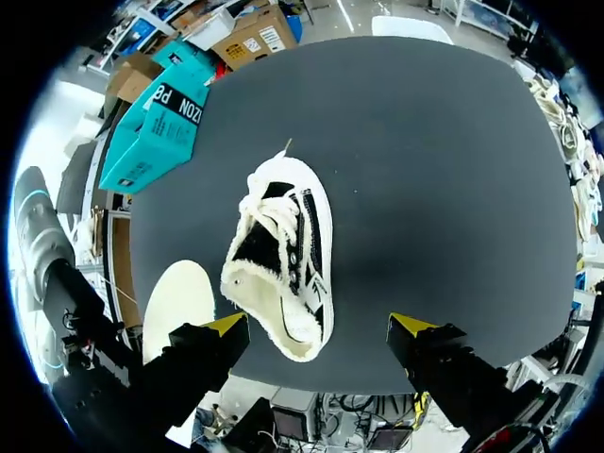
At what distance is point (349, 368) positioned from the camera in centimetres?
24.7

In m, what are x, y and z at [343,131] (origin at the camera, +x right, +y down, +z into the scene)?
(0.042, -0.160, 0.259)

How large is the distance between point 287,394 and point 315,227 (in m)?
1.106

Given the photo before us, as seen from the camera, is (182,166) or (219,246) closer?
(219,246)

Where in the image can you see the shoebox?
(156, 124)

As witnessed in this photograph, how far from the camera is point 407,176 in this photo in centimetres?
23.4

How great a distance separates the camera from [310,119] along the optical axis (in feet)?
0.897

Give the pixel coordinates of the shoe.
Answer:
(284, 269)

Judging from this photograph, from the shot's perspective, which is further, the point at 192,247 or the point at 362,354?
the point at 192,247

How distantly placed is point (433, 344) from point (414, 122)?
0.294 metres

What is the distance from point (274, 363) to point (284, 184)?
27.8 cm

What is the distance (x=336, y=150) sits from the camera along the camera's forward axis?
261 mm

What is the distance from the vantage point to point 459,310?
0.208m

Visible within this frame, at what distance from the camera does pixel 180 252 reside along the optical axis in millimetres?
343

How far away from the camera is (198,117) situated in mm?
342

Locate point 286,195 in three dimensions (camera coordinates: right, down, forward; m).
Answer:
(-0.031, -0.049, 0.212)

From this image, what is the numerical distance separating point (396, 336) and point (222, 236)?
30.3cm

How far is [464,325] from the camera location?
0.204m

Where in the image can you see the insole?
[180, 297]
